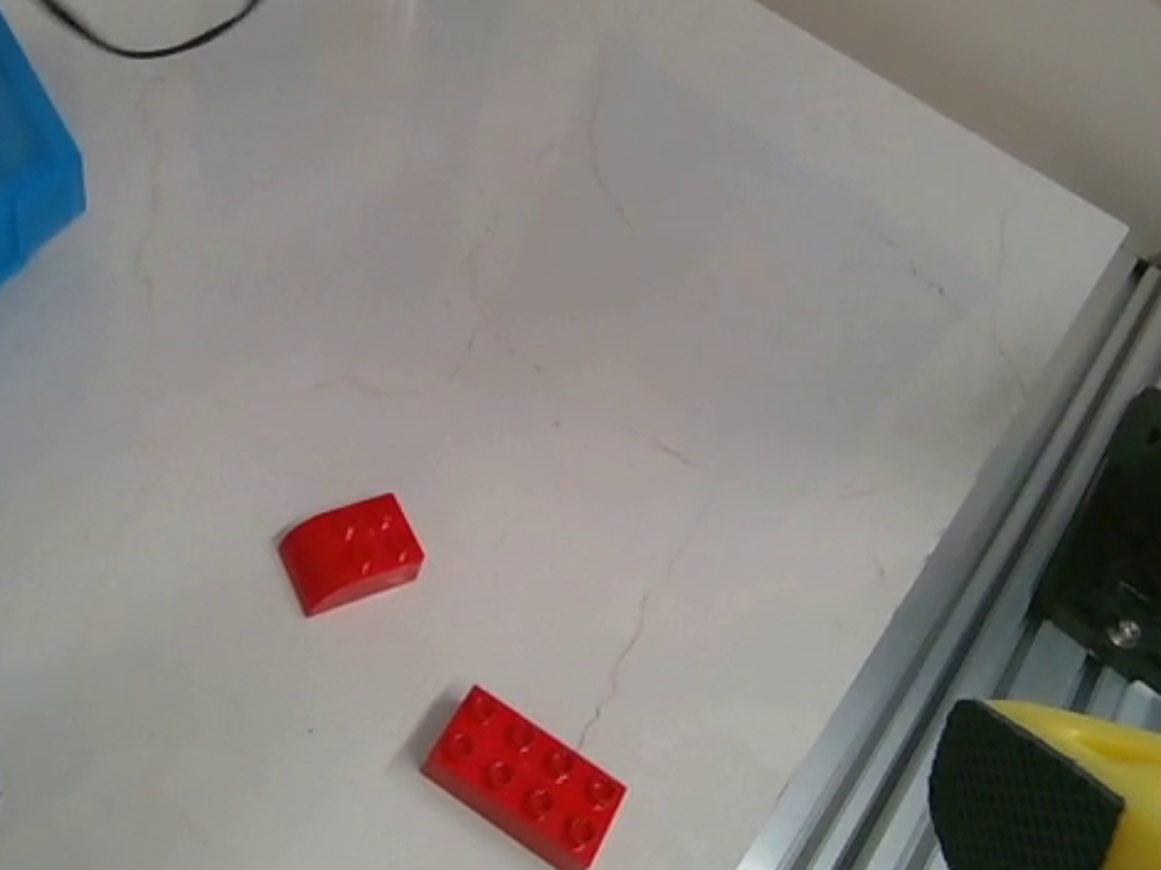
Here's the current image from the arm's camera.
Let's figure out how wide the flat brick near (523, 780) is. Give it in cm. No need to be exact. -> 4 cm, roughly.
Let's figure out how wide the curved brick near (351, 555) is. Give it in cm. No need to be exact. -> 4 cm, roughly.
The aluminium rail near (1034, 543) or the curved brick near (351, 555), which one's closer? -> The closer one is the curved brick.
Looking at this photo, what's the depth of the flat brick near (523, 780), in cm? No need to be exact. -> Somewhere near 33 cm.
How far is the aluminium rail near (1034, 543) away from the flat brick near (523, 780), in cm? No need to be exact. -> About 30 cm.
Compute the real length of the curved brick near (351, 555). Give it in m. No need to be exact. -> 0.05 m.
